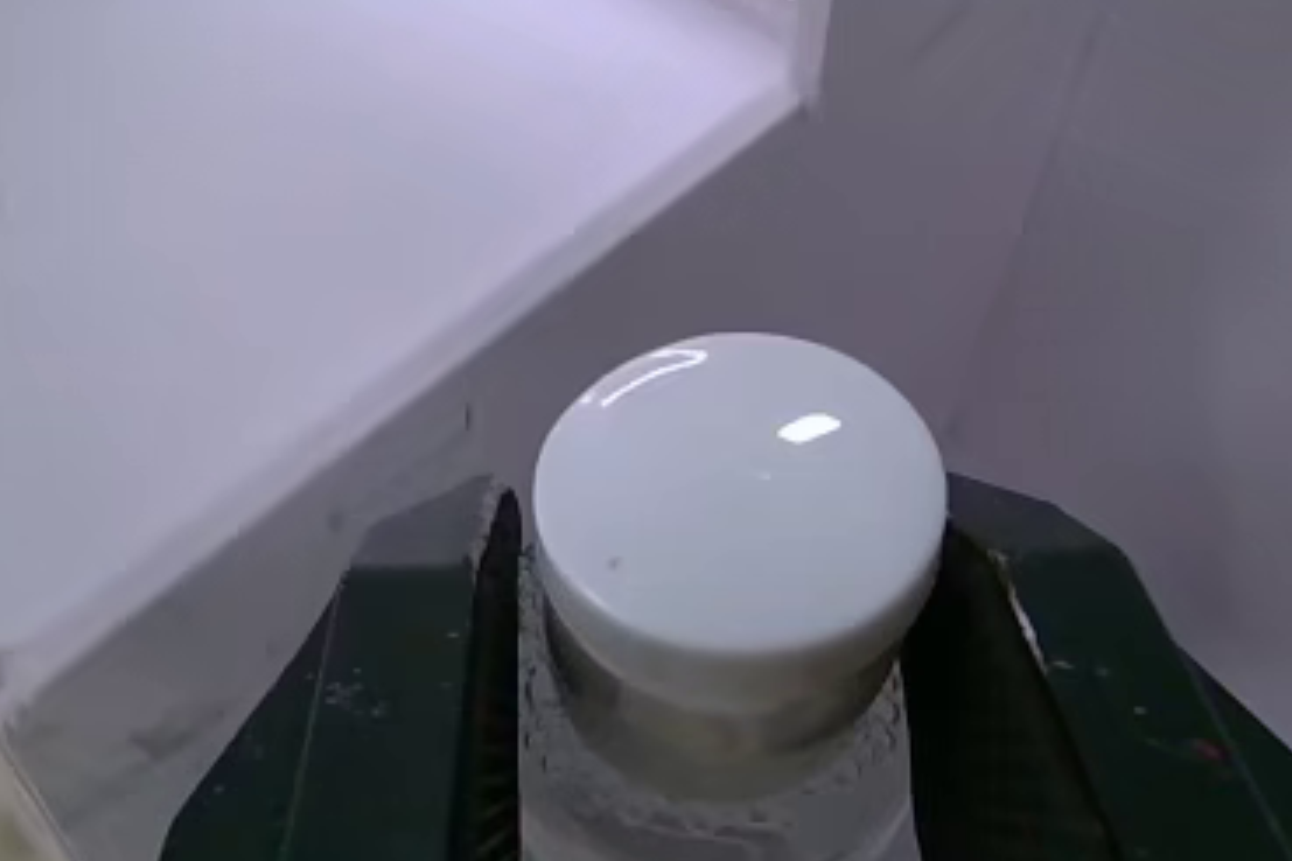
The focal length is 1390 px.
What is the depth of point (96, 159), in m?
0.168
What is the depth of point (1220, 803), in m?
0.063
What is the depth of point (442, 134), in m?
0.172
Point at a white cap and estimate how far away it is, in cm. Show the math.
Pixel: (740, 491)
Opposite edges: (533, 504), (941, 545)
Size in pixels = √((941 - 533)² + (545 - 504)²) = 410 px
Actual size ≈ 2.5 cm
Distance = focal length · actual size / size in pixels = 1390 · 2.5 / 410 = 8.5 cm
